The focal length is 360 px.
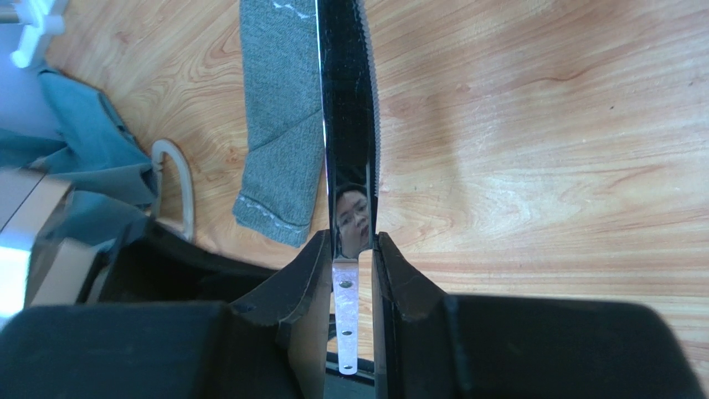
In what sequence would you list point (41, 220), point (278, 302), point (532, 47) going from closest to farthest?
point (278, 302)
point (41, 220)
point (532, 47)

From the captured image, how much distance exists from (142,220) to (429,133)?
19.6cm

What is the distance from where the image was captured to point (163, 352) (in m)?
0.032

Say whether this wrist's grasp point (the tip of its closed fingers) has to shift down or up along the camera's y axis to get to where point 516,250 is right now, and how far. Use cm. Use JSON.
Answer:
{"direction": "down", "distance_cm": 2.1}

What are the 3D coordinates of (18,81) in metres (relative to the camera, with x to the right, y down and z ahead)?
(-0.565, -0.198, 0.602)

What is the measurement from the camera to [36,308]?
34mm

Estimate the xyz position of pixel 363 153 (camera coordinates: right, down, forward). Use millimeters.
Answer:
(4, -15, 117)

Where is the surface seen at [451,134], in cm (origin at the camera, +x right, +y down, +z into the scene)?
(7.2, -4.5, 25.5)

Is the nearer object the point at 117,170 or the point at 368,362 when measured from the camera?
the point at 368,362

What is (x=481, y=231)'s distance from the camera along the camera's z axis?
0.271 m

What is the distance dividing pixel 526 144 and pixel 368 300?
225mm

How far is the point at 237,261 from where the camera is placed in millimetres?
220

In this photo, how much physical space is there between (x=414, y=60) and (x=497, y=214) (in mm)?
125

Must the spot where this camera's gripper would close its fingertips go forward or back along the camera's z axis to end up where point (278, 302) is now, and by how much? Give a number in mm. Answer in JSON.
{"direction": "back", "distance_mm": 72}

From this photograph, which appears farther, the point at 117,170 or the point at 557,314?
the point at 117,170

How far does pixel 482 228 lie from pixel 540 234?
40mm

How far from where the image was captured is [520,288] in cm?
27.1

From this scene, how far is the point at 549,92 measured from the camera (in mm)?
210

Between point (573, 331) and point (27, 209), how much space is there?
192 millimetres

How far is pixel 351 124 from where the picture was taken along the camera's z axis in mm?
112

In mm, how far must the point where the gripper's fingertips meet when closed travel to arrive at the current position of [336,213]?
23

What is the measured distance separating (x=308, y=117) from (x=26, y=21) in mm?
551

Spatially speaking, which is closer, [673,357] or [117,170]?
[673,357]

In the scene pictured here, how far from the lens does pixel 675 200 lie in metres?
0.195

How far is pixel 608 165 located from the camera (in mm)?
207

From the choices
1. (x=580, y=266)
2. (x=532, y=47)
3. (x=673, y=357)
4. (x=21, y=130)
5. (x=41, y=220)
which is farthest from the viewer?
(x=21, y=130)

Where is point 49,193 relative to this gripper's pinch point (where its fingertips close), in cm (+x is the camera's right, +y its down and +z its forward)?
(-13.2, -1.9, 0.6)
